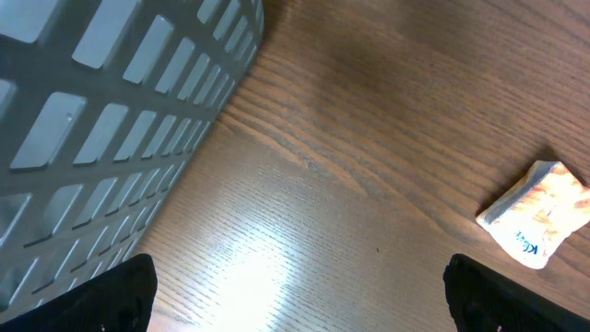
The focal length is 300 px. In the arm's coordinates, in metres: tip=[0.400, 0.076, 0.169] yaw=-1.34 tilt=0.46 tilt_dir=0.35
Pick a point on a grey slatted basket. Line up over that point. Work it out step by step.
Grey slatted basket: pixel (123, 69)
Where the gripper would land: (308, 203)
Error right in the image ≈ -0.069 m
Error up in the image ≈ 0.071 m
Image right, in the arm's axes = (cos(yaw), sin(yaw)) = (cos(-1.34), sin(-1.34)) = (0.229, -0.973)
Image up, in the arm's axes = (-sin(yaw), cos(yaw)) = (0.973, 0.229)
Move = error right * image right + error up * image up = -0.069 * (0.229, -0.973) + 0.071 * (0.973, 0.229) = (0.053, 0.083) m
New position = tip + move = (0.400, 0.076) + (0.053, 0.083) = (0.453, 0.159) m
Length of the move = sqrt(0.053^2 + 0.083^2) = 0.098 m
Already lined up (within 0.02 m)? 0.098 >= 0.02, so no
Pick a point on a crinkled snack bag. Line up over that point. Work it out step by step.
Crinkled snack bag: pixel (529, 220)
Where the gripper would land: (308, 203)
Error right in the image ≈ 0.174 m
Error up in the image ≈ -0.008 m
Image right, in the arm's axes = (cos(yaw), sin(yaw)) = (cos(-1.34), sin(-1.34)) = (0.229, -0.973)
Image up, in the arm's axes = (-sin(yaw), cos(yaw)) = (0.973, 0.229)
Move = error right * image right + error up * image up = 0.174 * (0.229, -0.973) + (-0.008) * (0.973, 0.229) = (0.032, -0.171) m
New position = tip + move = (0.400, 0.076) + (0.032, -0.171) = (0.432, -0.095) m
Length of the move = sqrt(0.032^2 + (-0.171)^2) = 0.174 m
Already lined up (within 0.02 m)? 0.174 >= 0.02, so no
